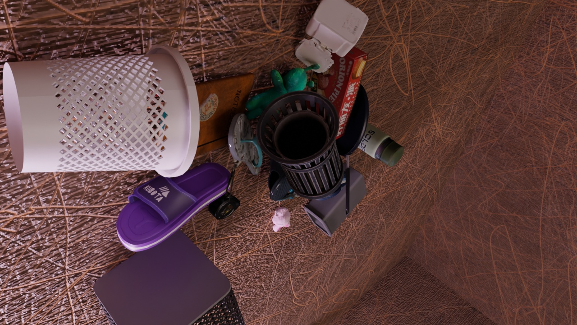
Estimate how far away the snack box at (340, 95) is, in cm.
102.5
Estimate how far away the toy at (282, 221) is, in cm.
132.3
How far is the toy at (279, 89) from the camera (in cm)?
90.9
